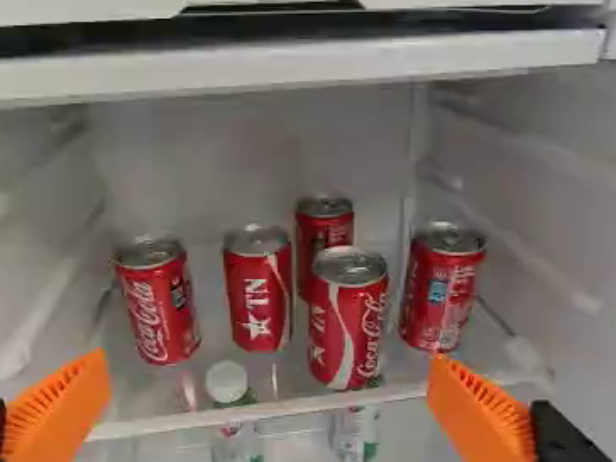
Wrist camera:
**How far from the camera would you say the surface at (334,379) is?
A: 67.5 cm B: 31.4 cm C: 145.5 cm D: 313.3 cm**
B

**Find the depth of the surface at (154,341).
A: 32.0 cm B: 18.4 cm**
A

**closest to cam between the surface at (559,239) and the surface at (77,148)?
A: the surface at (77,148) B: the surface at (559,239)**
B

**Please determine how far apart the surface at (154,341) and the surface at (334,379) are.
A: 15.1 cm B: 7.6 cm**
A

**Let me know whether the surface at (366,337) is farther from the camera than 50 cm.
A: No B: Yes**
A

